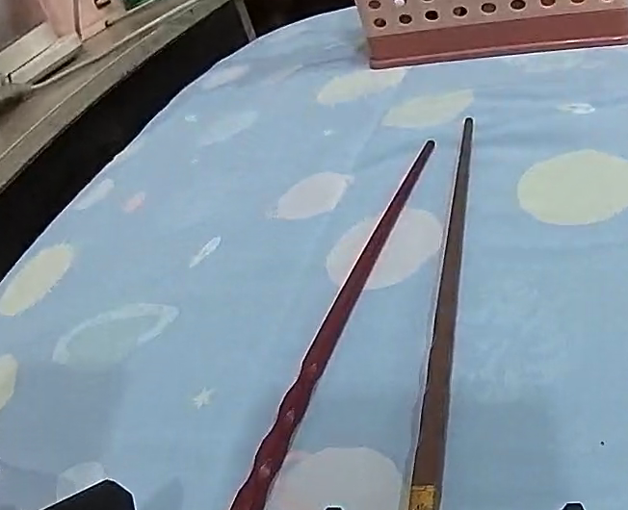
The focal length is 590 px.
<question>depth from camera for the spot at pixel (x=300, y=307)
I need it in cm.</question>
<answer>Somewhere near 22.7 cm.</answer>
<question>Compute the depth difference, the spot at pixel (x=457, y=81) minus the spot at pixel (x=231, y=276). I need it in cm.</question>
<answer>The spot at pixel (x=457, y=81) sits 7.9 cm further back.</answer>
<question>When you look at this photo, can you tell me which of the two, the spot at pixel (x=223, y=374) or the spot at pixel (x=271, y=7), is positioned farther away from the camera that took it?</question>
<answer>My answer is the spot at pixel (x=271, y=7).</answer>
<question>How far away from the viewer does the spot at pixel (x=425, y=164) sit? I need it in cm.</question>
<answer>Depth: 27.5 cm.</answer>
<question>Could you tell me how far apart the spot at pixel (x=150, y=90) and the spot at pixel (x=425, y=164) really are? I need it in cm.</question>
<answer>Estimated: 41.1 cm.</answer>
